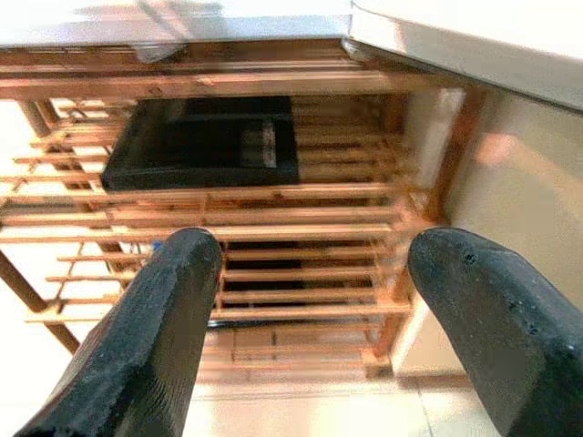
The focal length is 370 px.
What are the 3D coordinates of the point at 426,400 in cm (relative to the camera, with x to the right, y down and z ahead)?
(25.9, 35.5, 70.1)

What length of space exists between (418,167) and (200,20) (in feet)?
0.990

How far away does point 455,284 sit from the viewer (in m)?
0.083

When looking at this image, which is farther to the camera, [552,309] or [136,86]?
[136,86]

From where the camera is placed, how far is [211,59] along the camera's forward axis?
329 mm

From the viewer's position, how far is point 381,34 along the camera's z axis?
0.916 feet

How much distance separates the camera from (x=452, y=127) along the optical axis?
36.3cm

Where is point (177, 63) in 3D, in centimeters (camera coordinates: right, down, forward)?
(-10.3, -13.7, 32.7)

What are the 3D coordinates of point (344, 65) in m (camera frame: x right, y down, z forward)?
(0.046, -0.131, 0.319)

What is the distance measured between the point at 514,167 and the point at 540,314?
1.103 feet

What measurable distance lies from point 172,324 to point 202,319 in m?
0.021

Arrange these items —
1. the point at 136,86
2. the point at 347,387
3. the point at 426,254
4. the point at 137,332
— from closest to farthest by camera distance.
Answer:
the point at 137,332 < the point at 426,254 < the point at 136,86 < the point at 347,387

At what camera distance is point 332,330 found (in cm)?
76.4

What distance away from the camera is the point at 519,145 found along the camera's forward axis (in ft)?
1.081

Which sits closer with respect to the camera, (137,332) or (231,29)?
(137,332)

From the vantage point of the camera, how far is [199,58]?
0.330m

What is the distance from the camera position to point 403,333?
63.3cm

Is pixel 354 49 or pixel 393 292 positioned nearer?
pixel 354 49

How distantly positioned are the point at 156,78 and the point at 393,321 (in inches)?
20.83

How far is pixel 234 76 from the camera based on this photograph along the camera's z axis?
31.1 centimetres

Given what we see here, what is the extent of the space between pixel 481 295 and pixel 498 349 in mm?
10

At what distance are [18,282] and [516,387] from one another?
2.173ft

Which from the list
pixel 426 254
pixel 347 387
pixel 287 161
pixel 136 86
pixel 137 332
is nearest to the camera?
pixel 137 332
